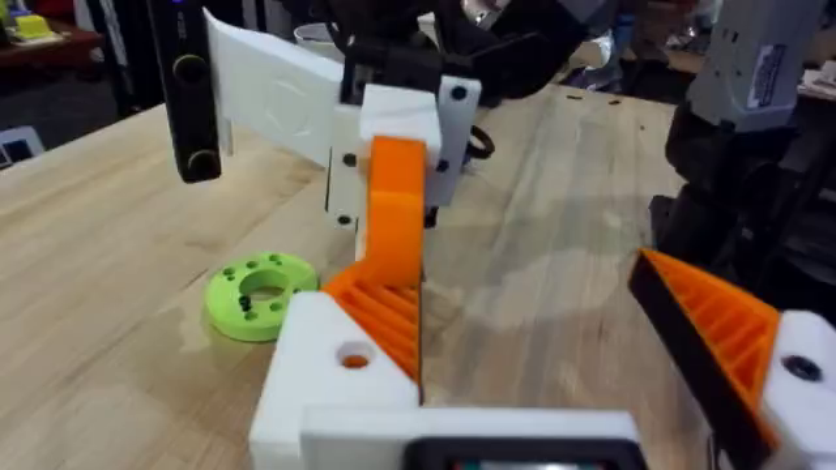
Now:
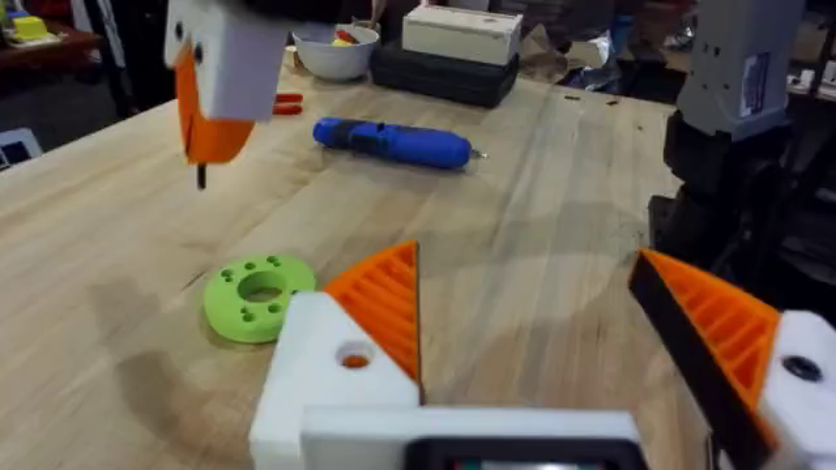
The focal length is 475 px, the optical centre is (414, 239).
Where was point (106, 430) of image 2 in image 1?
[109, 427]
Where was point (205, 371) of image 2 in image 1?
[207, 369]
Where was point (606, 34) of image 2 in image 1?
[608, 34]
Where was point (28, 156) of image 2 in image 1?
[29, 154]
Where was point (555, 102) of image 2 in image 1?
[557, 102]
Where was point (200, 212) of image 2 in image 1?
[202, 210]
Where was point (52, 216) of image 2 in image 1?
[55, 214]
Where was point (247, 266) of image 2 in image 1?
[249, 265]
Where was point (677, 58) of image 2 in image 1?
[679, 57]
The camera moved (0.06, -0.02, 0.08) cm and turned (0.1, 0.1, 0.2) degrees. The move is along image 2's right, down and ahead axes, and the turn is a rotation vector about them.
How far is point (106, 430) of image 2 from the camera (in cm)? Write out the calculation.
In image 1: (109, 427)
Lens distortion: small
Corrected for the turn = (109, 427) rotated by (-0.1, -0.1, -0.2) degrees = (108, 429)
Disparity in x = 108 - 106 = 2 px, too small to triangulate
Depth by eye: about 29.7 cm
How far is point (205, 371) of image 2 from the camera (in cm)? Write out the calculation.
In image 1: (207, 369)
Lens distortion: small
Corrected for the turn = (207, 369) rotated by (-0.1, -0.1, -0.2) degrees = (206, 371)
Disparity in x = 206 - 205 = 1 px, too small to triangulate
Depth by eye: about 33.7 cm
